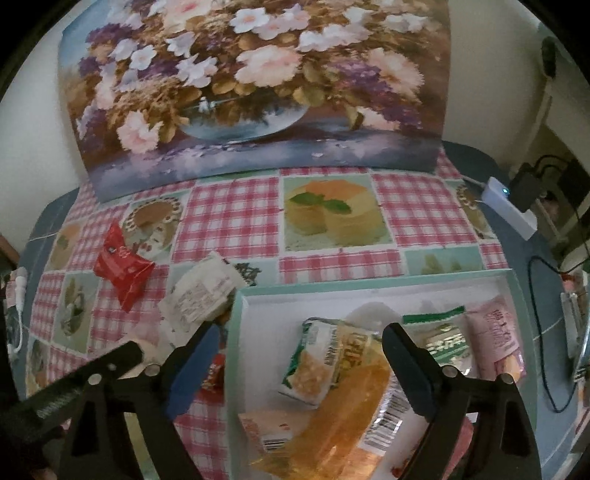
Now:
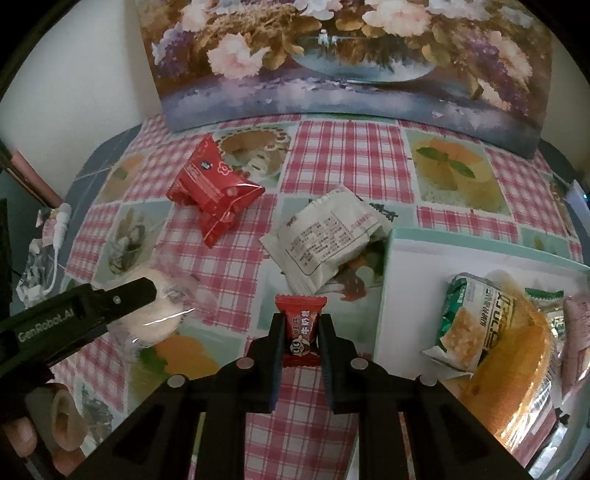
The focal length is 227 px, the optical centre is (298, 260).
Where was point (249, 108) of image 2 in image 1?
[154, 179]
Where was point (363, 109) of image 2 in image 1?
[245, 167]
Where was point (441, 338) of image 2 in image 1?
[288, 377]
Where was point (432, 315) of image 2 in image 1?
[290, 355]
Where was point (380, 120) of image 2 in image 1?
[263, 173]
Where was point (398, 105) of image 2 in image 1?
[276, 155]
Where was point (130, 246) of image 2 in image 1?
[75, 311]
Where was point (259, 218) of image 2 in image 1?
[158, 286]
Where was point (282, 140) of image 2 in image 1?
[176, 210]
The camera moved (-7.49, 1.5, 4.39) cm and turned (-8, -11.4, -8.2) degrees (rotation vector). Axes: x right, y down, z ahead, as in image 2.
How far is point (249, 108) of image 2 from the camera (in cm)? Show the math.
In image 1: (154, 179)
Lens distortion: too large to triangulate
Depth ≈ 25.6 cm
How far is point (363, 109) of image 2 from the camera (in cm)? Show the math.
In image 1: (245, 167)
Lens distortion: too large to triangulate
Depth ≈ 23.0 cm
